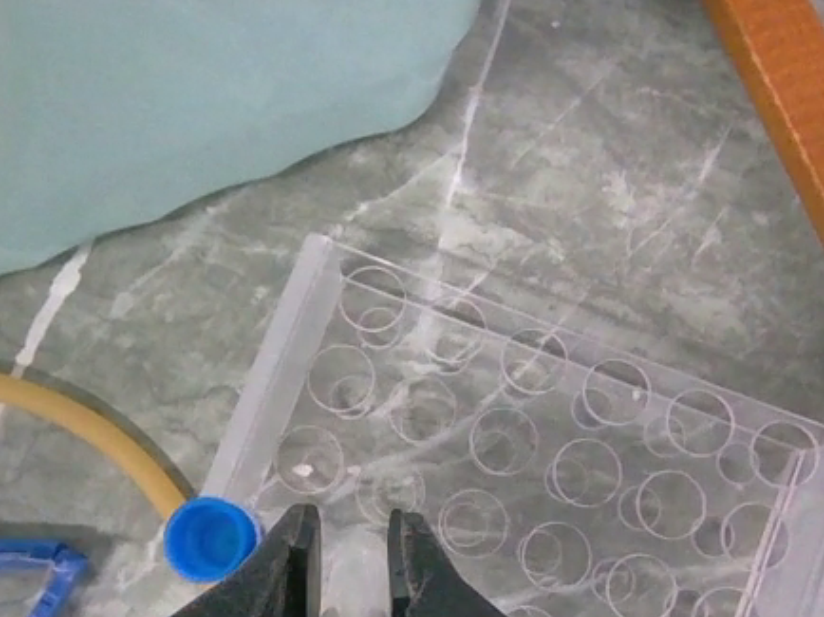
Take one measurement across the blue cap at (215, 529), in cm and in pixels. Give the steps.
Physical span ≈ 1.3 cm
Edge pixels: (175, 570), (238, 507)
Span in the image = √((238 - 175)² + (570 - 507)²) = 89 px
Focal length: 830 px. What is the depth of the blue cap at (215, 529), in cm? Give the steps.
Distance = focal length · physical span / span in the image = 830 · 1.3 / 89 = 12.1 cm
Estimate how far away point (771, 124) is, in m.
0.197
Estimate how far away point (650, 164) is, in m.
0.217
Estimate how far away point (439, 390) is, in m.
0.211
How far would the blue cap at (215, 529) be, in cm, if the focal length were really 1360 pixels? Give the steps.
Distance = focal length · physical span / span in the image = 1360 · 1.3 / 89 = 19.9 cm
